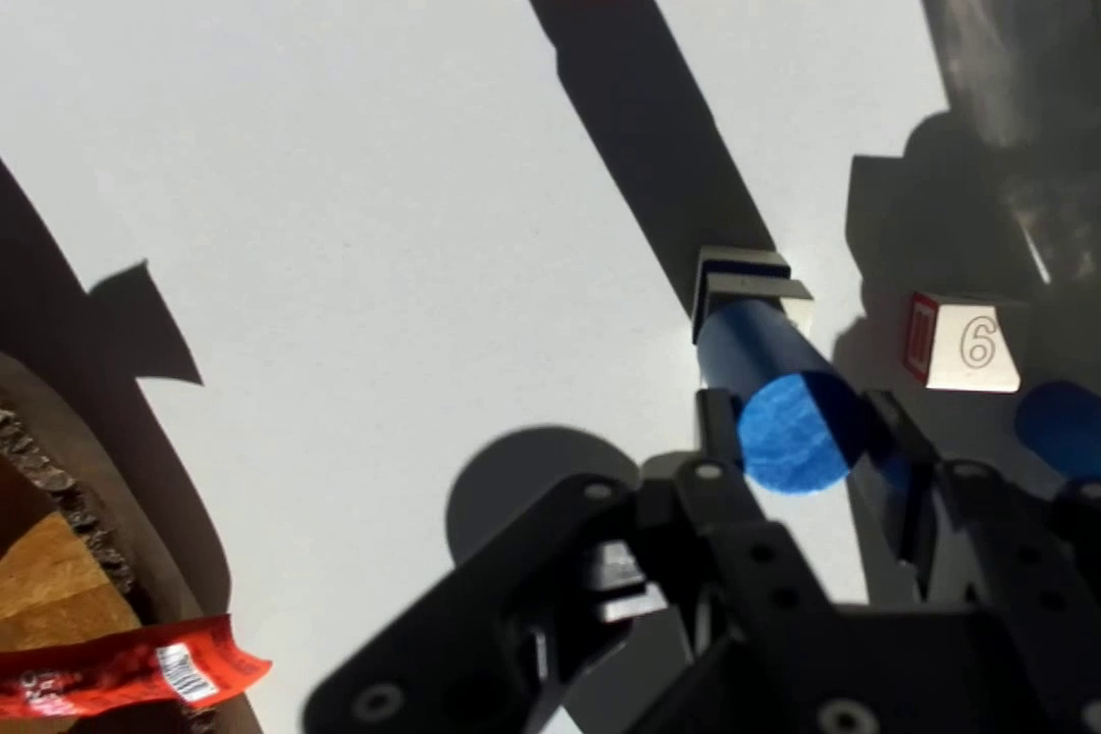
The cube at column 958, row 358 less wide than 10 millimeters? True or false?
false
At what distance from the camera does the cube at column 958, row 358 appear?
246 millimeters
